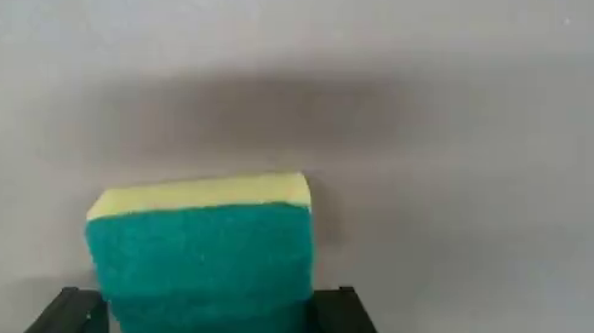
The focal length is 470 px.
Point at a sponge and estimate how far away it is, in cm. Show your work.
Position in the image: (203, 262)
Endpoints: (115, 316), (303, 305)
Span in the image = sqrt((303 - 115)^2 + (316 - 305)^2) = 188 px
Physical span: about 5.6 cm
Depth = focal length * physical span / span in the image = 470 * 5.6 / 188 = 14.0 cm
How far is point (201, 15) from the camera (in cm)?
14.9
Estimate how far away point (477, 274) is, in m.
0.170
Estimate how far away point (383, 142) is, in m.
0.158
